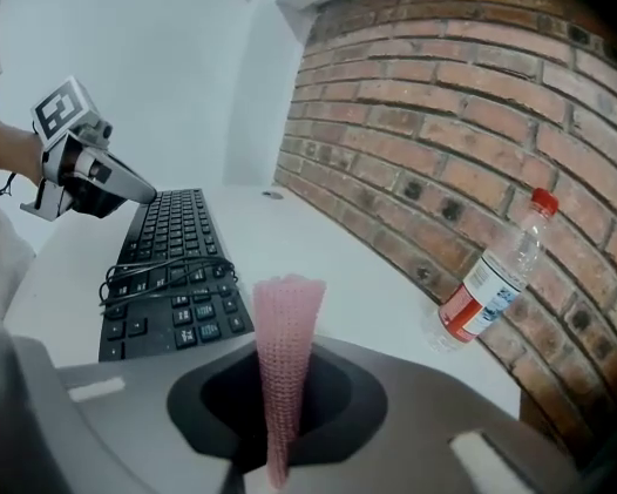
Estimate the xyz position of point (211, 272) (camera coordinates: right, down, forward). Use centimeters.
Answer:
(-10.0, 2.7, 16.6)

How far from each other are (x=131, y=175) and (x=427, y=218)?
450 mm

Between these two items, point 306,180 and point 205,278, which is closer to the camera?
point 205,278

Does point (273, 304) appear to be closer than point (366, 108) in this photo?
Yes

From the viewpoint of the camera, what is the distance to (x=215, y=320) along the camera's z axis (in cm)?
12.5

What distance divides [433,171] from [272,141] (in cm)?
54.9

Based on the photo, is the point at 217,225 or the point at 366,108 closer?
the point at 217,225

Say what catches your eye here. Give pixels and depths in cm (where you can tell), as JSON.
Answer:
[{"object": "black keyboard", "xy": [170, 234], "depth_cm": 19.3}, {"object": "folded pink cloth", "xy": [289, 316], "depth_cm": 7.3}, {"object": "red cap", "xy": [544, 201]}]

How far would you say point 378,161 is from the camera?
0.350 metres

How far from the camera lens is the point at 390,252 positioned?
1.180 ft

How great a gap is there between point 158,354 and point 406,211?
0.403m

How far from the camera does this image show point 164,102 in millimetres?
342

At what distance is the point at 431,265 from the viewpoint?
29.8 centimetres

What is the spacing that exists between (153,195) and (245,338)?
207 millimetres

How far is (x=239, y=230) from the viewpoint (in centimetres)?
30.3

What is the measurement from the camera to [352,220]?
16.66 inches

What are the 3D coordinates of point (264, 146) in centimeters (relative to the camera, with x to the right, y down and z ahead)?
(-15.7, -37.9, 59.5)

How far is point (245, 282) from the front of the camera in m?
0.207
